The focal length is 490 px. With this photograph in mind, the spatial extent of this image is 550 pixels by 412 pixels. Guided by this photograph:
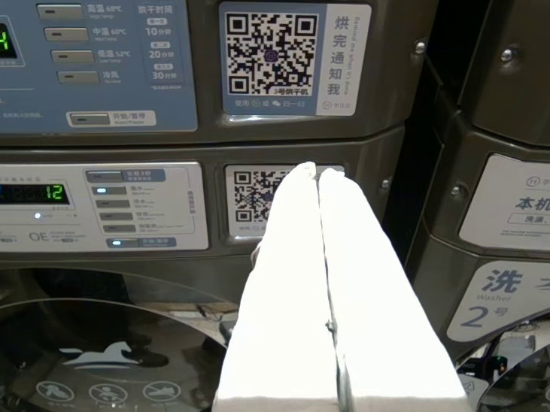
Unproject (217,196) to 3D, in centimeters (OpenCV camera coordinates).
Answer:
(-4.8, -0.8, 42.4)

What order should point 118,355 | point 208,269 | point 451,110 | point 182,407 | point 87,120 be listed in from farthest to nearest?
point 182,407 > point 118,355 > point 208,269 > point 451,110 > point 87,120

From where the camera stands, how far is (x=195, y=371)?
2.187 feet

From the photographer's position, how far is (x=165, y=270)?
0.480 m

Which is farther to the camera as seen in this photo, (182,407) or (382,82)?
(182,407)

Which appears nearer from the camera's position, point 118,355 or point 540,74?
point 540,74

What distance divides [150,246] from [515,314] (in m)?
0.401

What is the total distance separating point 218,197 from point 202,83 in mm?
109

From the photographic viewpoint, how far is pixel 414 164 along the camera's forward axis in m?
0.497

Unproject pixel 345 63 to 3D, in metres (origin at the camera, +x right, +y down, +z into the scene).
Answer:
(0.050, -0.100, 0.348)

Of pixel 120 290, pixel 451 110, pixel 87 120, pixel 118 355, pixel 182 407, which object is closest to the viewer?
pixel 87 120

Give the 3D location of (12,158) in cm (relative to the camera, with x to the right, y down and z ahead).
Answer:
(-20.3, -3.7, 38.2)

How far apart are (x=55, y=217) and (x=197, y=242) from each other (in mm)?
124

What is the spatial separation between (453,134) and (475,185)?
5.0 cm

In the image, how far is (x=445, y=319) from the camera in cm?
56.1

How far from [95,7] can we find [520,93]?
12.01 inches

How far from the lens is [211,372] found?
674 mm

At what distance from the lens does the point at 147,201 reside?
41.7cm

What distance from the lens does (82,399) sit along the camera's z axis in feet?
2.258

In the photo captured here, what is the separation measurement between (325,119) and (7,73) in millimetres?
224

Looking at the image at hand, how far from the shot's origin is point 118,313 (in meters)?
0.587

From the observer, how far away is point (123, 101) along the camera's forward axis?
0.349 metres

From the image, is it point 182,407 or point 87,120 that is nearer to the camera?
point 87,120
